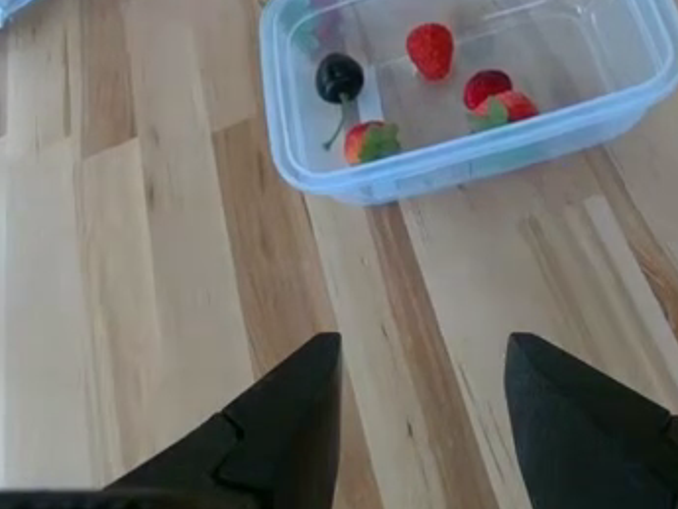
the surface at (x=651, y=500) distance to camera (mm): 60
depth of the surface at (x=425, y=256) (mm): 288
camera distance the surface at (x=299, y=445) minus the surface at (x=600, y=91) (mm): -220
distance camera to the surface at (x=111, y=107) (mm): 391
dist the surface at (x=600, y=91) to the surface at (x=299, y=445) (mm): 272
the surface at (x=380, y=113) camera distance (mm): 323
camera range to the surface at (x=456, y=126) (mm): 306
